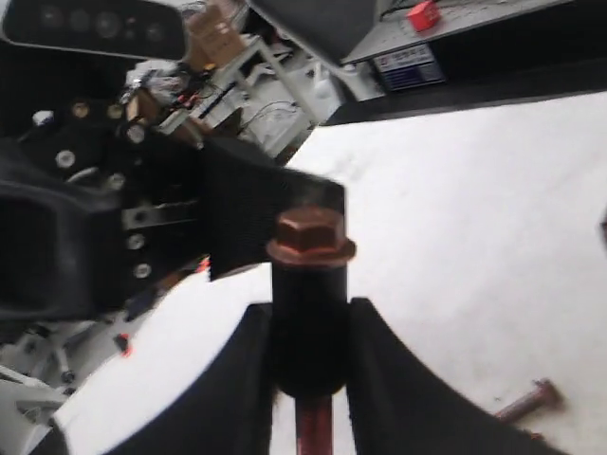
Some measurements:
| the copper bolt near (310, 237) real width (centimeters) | 1.6 |
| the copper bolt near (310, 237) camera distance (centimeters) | 10.4 |
